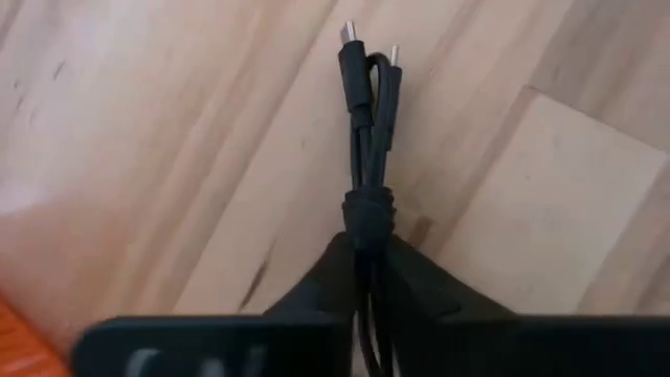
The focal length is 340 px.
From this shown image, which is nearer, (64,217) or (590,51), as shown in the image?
(590,51)

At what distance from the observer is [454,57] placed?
0.105 m

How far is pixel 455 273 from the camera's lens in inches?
4.15

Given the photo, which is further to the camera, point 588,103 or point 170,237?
point 170,237

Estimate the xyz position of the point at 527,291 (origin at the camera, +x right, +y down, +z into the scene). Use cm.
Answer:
(5.7, 3.0, 10.2)

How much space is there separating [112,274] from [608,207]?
16.7 centimetres

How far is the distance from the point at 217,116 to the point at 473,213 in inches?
3.58

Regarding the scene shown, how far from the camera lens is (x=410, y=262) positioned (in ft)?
0.272

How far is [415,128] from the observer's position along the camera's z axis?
107 millimetres

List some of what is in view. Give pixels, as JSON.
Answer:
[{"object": "thin black USB cable", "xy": [365, 115]}]

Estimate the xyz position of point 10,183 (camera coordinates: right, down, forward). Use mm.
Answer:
(-128, -3, 132)

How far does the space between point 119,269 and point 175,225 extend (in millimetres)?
28

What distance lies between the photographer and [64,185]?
0.128 m

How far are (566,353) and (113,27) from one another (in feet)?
0.524

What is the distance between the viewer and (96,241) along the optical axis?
0.412 feet

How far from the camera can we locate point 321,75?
4.40 inches

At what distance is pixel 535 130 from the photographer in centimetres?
10.1
